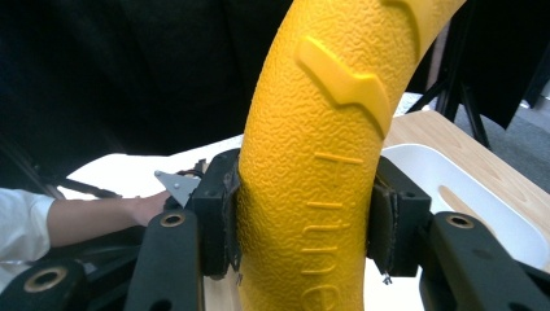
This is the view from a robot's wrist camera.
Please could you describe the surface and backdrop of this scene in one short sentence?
There is a light wood surface in front of a dark backdrop.

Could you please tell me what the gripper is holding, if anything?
A curved yellow object with a textured surface

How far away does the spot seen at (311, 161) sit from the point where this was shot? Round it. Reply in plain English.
The z-distance from the camera to the spot seen at (311, 161) is 7 cm.

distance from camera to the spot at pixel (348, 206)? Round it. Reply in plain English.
The camera sees the spot at pixel (348, 206) at a depth of 8 cm.

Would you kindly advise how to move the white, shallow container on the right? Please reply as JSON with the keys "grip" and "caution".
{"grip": "hold it by the rim", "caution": "keep it level so nothing inside slides out"}

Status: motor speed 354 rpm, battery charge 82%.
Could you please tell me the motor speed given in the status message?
The motor speed is 354 rpm.

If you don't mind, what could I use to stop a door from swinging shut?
A doorstop or wedge

